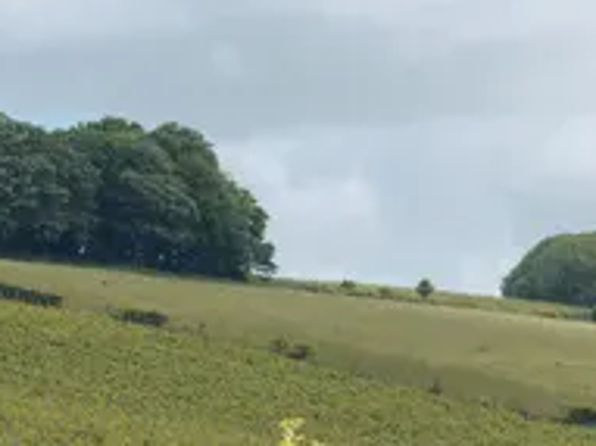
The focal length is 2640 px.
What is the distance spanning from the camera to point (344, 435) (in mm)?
78648

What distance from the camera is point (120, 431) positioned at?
72551mm

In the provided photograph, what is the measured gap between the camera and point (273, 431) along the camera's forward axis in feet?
255

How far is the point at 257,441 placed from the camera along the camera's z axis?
245 feet

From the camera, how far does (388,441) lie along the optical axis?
258 ft
